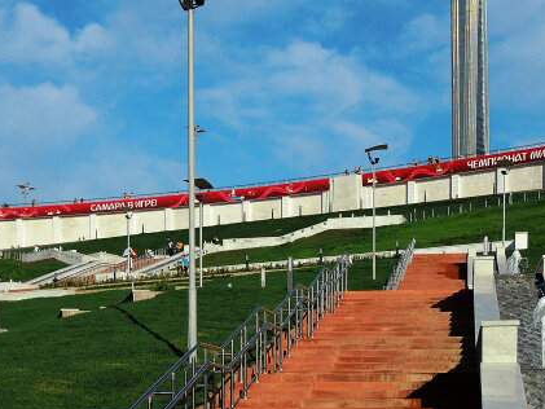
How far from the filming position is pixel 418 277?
28.9 meters

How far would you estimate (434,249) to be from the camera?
45.6 m

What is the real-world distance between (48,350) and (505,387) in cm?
1084

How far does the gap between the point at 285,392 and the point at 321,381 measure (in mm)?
739

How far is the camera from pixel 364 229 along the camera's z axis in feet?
230

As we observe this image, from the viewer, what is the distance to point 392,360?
1556 centimetres

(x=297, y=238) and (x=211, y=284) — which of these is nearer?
(x=211, y=284)

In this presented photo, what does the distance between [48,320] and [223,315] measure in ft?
26.2

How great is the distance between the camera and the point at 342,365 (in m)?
15.5

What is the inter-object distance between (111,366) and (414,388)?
5.78 metres

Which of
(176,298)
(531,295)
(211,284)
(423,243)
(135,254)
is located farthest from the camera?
(135,254)

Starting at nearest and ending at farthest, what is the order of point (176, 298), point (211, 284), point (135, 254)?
point (176, 298) → point (211, 284) → point (135, 254)

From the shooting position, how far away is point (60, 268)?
6701 cm

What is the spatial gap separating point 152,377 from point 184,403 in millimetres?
2430

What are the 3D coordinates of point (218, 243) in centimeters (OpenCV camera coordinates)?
(-402, 293, 7116)

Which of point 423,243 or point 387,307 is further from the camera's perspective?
point 423,243

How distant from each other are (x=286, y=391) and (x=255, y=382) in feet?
2.72

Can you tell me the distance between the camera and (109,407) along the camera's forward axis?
14173mm

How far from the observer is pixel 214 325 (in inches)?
854

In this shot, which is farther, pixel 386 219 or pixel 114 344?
pixel 386 219

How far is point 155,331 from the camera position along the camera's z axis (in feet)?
70.6

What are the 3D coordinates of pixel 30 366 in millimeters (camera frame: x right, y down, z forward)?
(-4347, 2921, 17167)

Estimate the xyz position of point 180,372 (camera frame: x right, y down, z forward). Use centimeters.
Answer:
(-154, 281, 1612)
